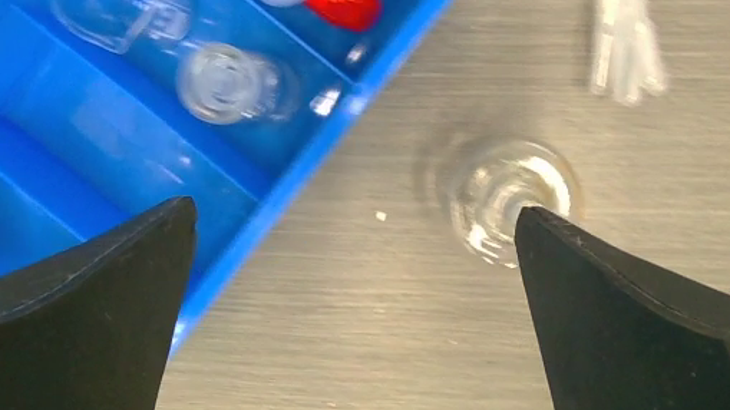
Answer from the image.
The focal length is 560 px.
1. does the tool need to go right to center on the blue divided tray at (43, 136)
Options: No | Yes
No
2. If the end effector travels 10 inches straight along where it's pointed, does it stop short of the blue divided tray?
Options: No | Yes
No
